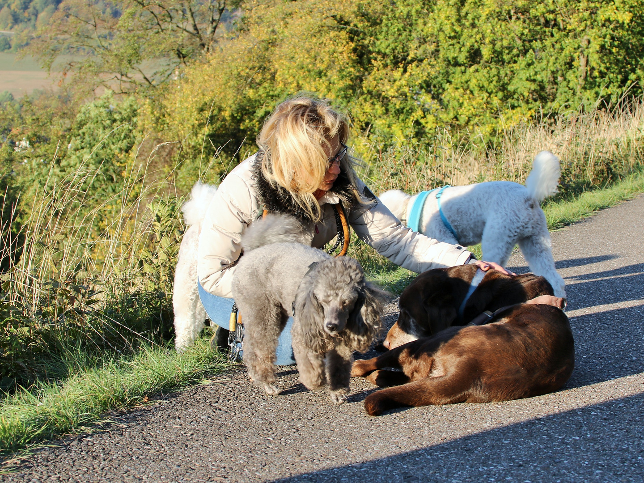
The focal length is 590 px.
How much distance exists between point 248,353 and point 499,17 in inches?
570

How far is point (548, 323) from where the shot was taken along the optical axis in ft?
9.58

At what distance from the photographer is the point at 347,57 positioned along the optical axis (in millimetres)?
16754

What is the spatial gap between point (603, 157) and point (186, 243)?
8453 millimetres

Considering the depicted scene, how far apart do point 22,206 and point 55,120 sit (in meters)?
25.7

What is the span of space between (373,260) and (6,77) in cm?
8141

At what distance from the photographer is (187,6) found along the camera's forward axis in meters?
29.5

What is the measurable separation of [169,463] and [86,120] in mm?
26459

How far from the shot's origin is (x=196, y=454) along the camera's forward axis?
2.52 m

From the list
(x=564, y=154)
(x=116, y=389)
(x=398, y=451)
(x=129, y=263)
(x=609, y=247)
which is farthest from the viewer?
(x=564, y=154)

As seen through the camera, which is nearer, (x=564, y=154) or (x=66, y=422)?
(x=66, y=422)

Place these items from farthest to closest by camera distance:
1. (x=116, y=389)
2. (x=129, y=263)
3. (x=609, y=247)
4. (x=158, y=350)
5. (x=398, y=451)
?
(x=609, y=247) > (x=129, y=263) > (x=158, y=350) > (x=116, y=389) > (x=398, y=451)

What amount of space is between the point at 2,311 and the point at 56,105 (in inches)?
1211

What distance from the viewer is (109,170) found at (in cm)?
2033

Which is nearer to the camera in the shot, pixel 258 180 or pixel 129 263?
pixel 258 180

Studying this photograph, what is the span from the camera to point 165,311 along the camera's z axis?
4524mm

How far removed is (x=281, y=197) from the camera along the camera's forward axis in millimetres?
3374

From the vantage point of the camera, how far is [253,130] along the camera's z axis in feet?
70.5

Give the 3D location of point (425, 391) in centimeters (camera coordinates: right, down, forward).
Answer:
(49, 70, 275)

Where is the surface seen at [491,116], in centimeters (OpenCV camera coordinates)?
(434, -321, 1494)

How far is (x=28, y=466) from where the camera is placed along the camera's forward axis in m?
2.47

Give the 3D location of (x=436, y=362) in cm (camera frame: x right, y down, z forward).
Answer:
(56, 60, 288)

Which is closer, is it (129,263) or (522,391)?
(522,391)
